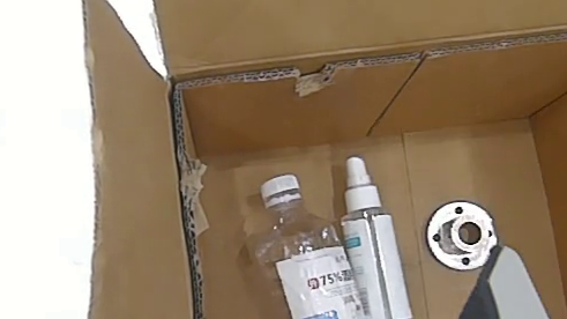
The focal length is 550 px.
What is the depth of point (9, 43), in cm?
50.1
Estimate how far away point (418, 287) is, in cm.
44.9
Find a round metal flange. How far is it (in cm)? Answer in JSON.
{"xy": [461, 230], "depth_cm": 45.4}
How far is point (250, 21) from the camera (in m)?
0.297
